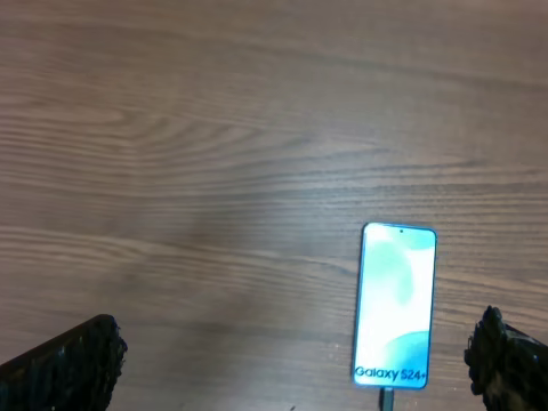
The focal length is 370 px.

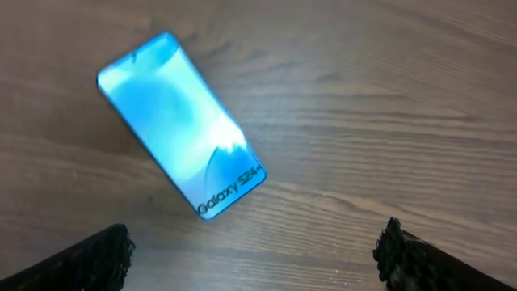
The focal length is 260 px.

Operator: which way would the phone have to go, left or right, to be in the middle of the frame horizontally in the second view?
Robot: right
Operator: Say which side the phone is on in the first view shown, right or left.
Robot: right
